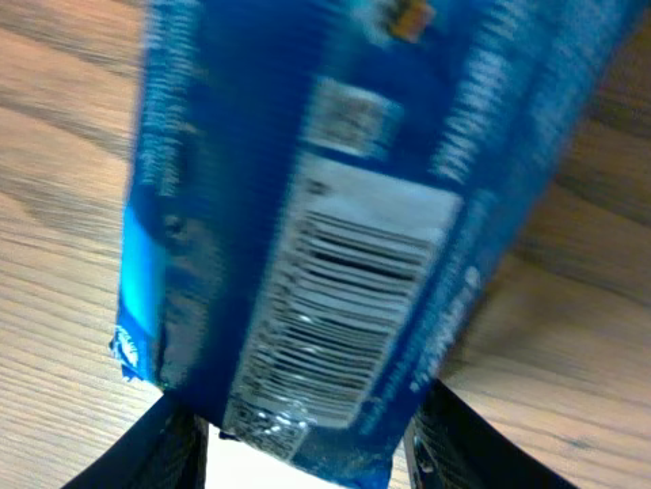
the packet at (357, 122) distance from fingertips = 6.4 cm.
